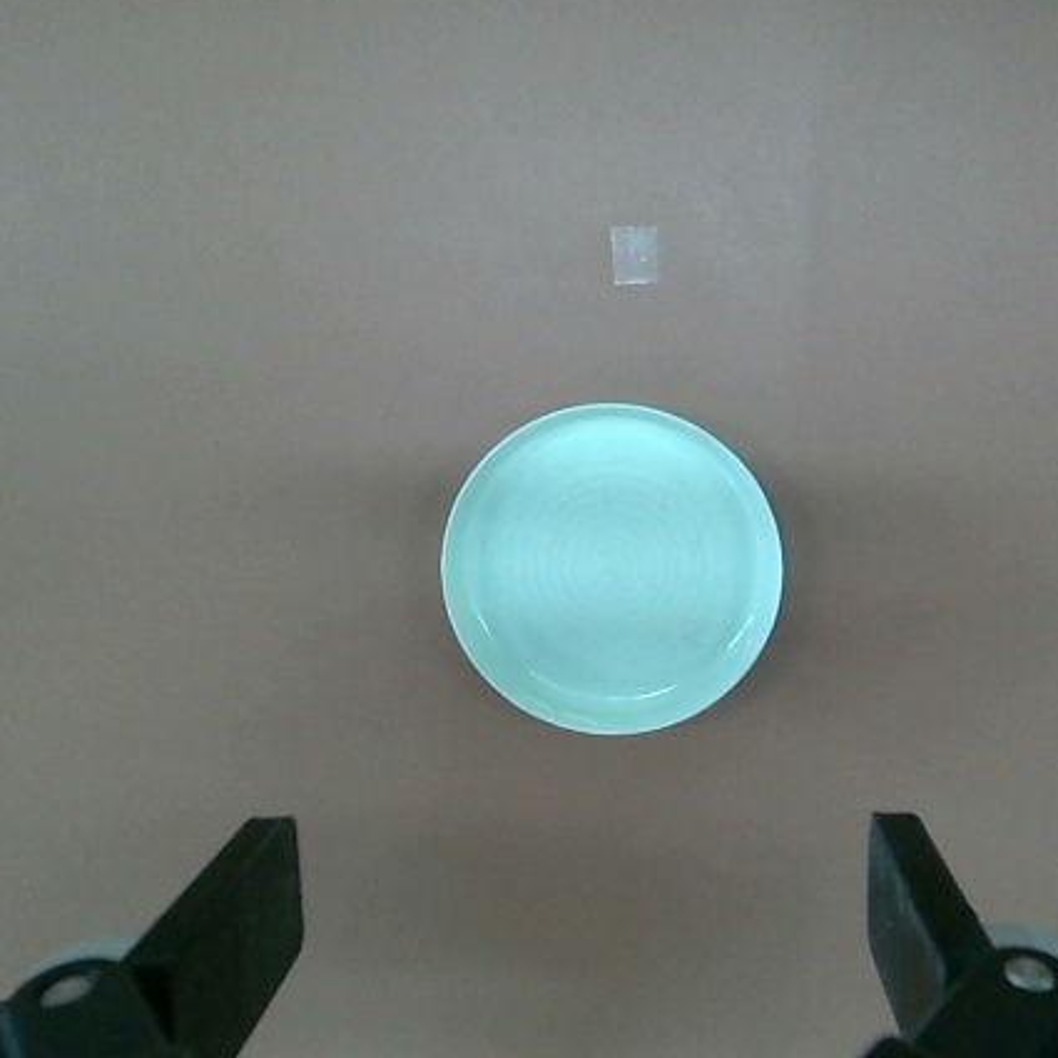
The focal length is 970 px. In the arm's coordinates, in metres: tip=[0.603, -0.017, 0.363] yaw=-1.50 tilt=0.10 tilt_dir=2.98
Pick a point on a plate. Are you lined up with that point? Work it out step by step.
Plate: at (613, 541)
Spot straight below the gripper: (641, 461)
Error right in the image ≈ -0.016 m
Error up in the image ≈ -0.045 m
Image right, in the arm's axes = (cos(yaw), sin(yaw)) = (cos(-1.50), sin(-1.50)) = (0.071, -0.997)
Image up, in the arm's axes = (-sin(yaw), cos(yaw)) = (0.997, 0.071)
Move = error right × image right + error up × image up = -0.016 × (0.071, -0.997) + (-0.045) × (0.997, 0.071) = (-0.046, 0.013) m
Goal = tip + move = (0.603, -0.017) + (-0.046, 0.013) = (0.557, -0.004) m
Length of the move = √((-0.046)² + 0.013²) = 0.048 m
Lined up (within 0.02 m)? 0.048 ≥ 0.02, so no
